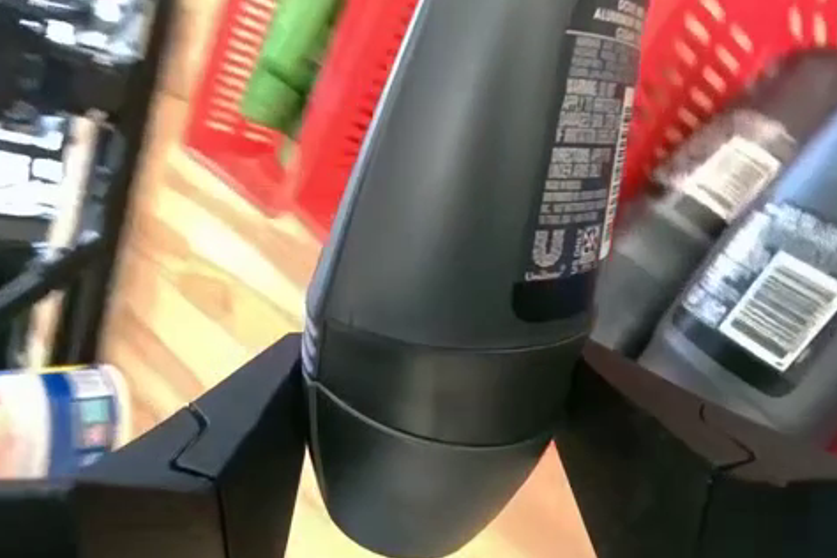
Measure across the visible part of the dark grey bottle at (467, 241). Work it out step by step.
Actual size ≈ 3.8 cm
Opposite edges: (340, 214), (596, 269)
Size in pixels = √((596 - 340)² + (269 - 214)²) = 262 px
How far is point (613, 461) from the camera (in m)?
0.080
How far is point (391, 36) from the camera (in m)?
0.248
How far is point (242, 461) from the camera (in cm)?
6.6
